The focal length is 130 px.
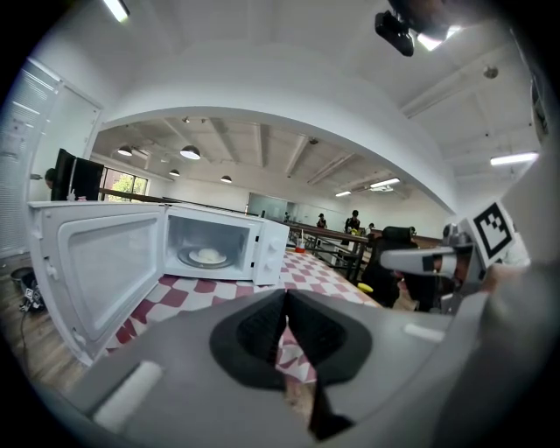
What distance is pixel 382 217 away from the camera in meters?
4.301

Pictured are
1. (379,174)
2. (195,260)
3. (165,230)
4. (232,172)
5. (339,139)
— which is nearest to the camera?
(165,230)

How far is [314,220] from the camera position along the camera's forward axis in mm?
5149

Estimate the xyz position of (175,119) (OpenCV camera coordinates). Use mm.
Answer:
(-2668, -2627, 2247)

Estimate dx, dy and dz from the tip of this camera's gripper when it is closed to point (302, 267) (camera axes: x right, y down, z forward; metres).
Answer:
(0.121, 0.221, 0.694)

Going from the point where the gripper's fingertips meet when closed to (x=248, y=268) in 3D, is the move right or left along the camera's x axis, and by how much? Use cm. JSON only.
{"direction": "left", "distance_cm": 13.7}

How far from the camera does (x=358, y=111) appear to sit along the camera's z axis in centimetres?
138.9

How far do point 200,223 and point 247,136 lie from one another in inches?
163.23

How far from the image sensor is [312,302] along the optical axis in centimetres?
8.2

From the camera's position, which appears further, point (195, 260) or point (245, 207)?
point (245, 207)

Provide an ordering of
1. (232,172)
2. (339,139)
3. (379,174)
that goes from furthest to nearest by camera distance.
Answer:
(232,172), (379,174), (339,139)

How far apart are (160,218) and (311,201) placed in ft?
16.999

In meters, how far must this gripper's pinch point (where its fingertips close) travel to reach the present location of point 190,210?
0.412

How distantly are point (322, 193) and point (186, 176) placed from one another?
5.427 m

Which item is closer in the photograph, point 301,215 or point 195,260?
point 195,260

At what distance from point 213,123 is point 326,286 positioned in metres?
4.125

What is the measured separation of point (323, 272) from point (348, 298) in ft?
0.919

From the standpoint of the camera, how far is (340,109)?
1347 millimetres

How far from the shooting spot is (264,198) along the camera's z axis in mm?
4971

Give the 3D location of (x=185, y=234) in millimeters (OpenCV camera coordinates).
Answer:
(-490, 56, 582)

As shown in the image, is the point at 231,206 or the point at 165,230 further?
the point at 231,206

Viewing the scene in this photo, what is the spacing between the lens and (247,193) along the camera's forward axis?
15.830 feet

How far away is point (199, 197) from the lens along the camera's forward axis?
4.424 m

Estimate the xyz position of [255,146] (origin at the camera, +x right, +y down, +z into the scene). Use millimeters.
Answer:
(-926, -2685, 4153)

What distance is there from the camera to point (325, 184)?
5.241 meters

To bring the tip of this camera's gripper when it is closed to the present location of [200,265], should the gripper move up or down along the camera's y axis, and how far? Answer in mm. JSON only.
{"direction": "down", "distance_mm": 104}

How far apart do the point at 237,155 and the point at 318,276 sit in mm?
5326
